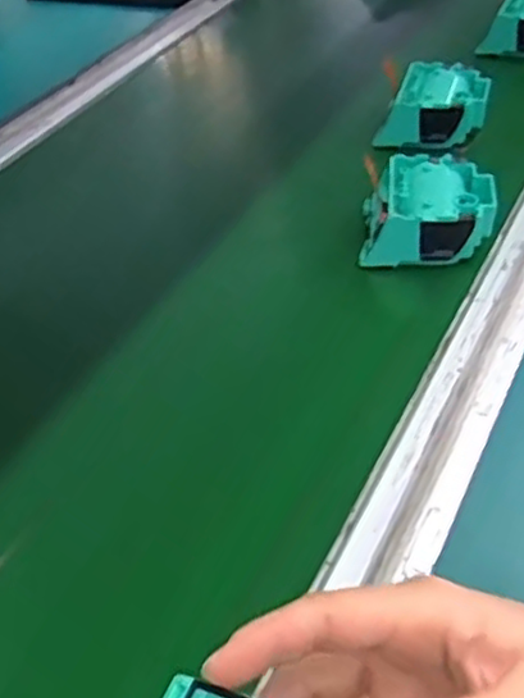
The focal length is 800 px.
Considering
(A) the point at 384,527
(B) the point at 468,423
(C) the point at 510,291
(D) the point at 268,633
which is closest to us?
(D) the point at 268,633

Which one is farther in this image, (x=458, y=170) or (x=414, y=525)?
(x=458, y=170)

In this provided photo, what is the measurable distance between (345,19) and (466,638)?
0.83 metres

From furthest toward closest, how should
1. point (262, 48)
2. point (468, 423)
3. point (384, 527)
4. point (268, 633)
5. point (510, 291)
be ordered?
point (262, 48) → point (510, 291) → point (468, 423) → point (384, 527) → point (268, 633)

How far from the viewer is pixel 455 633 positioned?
0.827ft

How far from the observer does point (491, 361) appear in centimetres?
44.1

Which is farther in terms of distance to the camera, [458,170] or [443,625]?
[458,170]

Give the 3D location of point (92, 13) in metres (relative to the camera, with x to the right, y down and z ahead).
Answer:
(-0.206, -0.410, 0.922)

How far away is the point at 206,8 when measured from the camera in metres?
0.91

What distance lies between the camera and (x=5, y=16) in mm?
947

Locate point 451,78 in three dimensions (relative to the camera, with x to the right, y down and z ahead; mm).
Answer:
(150, -212, 621)

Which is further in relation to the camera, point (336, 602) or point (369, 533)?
point (369, 533)

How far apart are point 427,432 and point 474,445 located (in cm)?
2.2

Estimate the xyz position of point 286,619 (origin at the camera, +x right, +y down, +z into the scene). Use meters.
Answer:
(0.006, 0.077, 0.247)

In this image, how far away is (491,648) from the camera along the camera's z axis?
24.9cm

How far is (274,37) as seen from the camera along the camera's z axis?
3.312 ft

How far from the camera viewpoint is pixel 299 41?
102.4cm

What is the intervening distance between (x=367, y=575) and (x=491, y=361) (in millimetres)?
143

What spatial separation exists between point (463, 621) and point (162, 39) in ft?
2.43

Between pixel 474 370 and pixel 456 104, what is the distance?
24.0 cm

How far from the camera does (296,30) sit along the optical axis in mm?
1019

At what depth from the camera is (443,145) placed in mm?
608

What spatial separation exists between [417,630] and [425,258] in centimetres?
28.9
